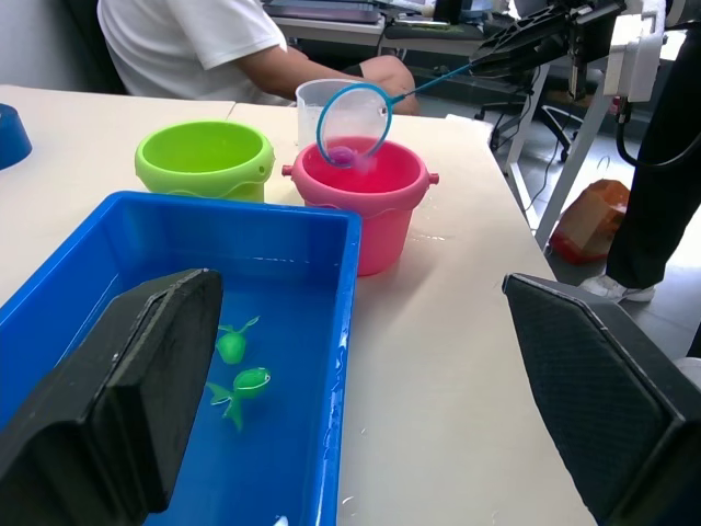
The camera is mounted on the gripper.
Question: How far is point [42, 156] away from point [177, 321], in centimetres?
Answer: 62.8 cm

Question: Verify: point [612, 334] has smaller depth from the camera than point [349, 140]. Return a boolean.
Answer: True

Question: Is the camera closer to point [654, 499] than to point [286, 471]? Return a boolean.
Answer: True

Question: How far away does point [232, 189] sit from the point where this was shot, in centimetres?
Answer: 35.9 cm

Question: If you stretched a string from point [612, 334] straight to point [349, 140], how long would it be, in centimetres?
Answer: 35.2 cm

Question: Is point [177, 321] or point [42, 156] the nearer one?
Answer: Point [177, 321]

